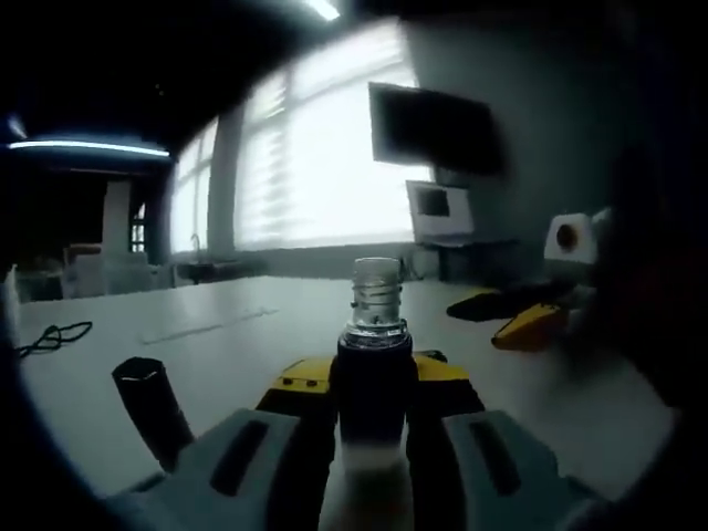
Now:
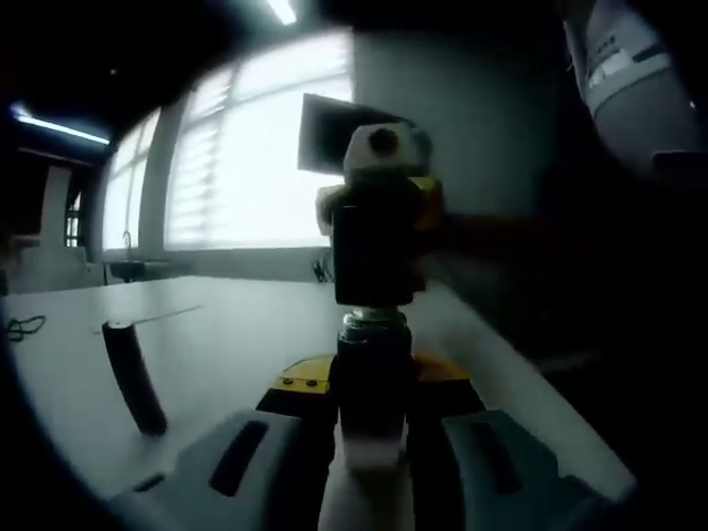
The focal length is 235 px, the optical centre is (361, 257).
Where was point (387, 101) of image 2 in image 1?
[454, 86]
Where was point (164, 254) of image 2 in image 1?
[236, 255]
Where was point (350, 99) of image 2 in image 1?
[416, 85]
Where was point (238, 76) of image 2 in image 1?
[294, 77]
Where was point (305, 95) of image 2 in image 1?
[371, 85]
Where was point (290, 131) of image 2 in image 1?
[359, 124]
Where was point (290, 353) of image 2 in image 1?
hidden
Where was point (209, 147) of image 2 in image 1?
[275, 148]
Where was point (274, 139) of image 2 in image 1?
[344, 134]
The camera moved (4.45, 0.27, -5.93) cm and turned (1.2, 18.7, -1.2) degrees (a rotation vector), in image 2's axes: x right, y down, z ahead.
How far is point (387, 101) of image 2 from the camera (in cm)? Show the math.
In image 1: (454, 86)
Lens distortion: too large to triangulate
Estimated depth ≈ 123.0 cm
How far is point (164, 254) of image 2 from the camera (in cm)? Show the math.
In image 1: (236, 255)
Lens distortion: too large to triangulate
Estimated depth ≈ 158.7 cm
